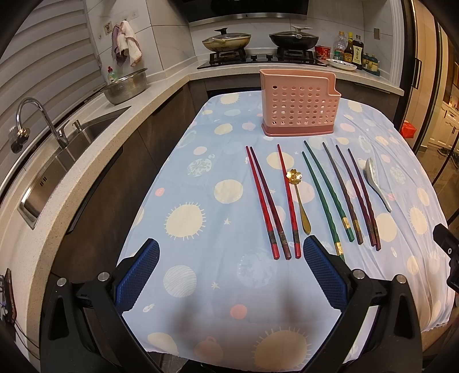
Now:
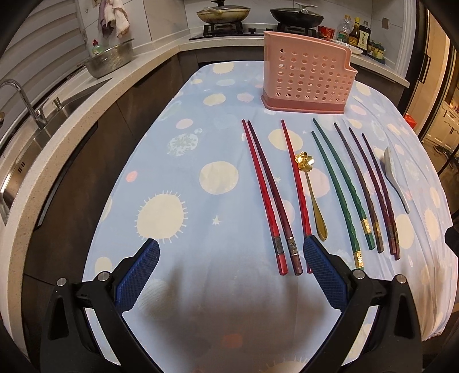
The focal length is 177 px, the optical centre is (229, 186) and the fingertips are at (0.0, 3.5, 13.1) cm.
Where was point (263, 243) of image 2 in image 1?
[261, 237]
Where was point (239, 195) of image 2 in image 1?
[244, 203]
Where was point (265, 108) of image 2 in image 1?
[264, 135]
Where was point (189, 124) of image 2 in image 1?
[203, 151]
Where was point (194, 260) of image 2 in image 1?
[210, 250]
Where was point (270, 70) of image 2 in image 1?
[266, 103]
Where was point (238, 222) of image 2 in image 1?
[243, 222]
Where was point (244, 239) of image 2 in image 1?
[247, 234]
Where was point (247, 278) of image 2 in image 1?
[250, 261]
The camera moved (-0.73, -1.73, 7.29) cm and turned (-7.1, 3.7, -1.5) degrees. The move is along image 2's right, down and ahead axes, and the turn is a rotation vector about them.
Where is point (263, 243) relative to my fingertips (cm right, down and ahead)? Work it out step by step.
In image 1: (261, 237)
Lens distortion: small
With the camera's turn undone = (261, 237) rotated by (7.1, -3.7, 1.5) degrees = (248, 214)
Parallax in y = 214 - 243 = -29 px
Pixels from centre = 214 - 186 = 28 px
Depth = (focal length · move down - pixels from centre · move ahead) / parallax = (177 · (-1.73) - 28 · 7.29) / (-29) = (-306.21 - 204.12) / (-29) = -510.33 / (-29) = 17.6 cm
Right of the camera ≈ 3.5 cm
Down from the camera ≈ 6.0 cm
Offset = (right, down, depth) - fingertips = (3.5, 6.0, 17.6) - (0.0, 3.5, 13.1) = (3.5, 2.5, 4.5) cm
Between the fingers? no
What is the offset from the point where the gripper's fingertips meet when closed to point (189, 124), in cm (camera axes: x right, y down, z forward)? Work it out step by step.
In image 1: (203, 151)
Lens distortion: small
With the camera's turn undone = (203, 151) rotated by (7.1, -3.7, 1.5) degrees = (191, 126)
Parallax in x = 191 - 189 = 2 px, too small to triangulate
Estimated depth ≈ 29.1 cm
Right of the camera ≈ -7.1 cm
Down from the camera ≈ -10.8 cm
Offset = (right, down, depth) - fingertips = (-7.1, -10.8, 29.1) - (0.0, 3.5, 13.1) = (-7.1, -14.3, 16.0) cm
Between the fingers? no
